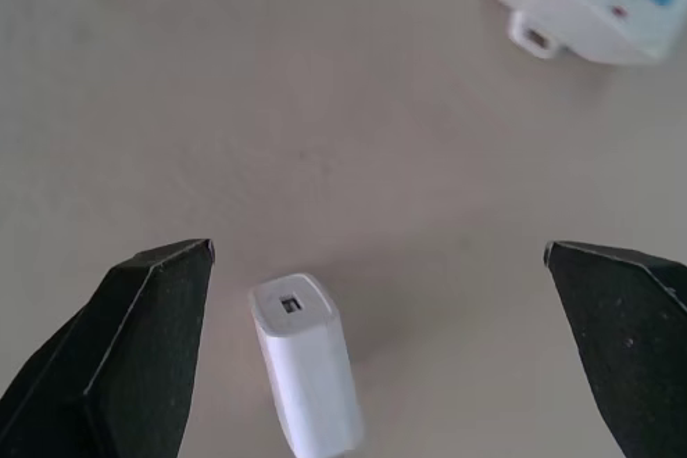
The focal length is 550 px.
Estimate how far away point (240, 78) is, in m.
0.169
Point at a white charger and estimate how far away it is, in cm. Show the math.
Pixel: (304, 367)
Opposite edges: (269, 377), (348, 357)
Span in pixels = √((348 - 269)² + (377 - 357)²) = 81 px
True span ≈ 2.5 cm
Depth = focal length × true span / span in pixels = 550 × 2.5 / 81 = 17.0 cm
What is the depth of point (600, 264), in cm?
8.6
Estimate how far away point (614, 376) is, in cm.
8.1
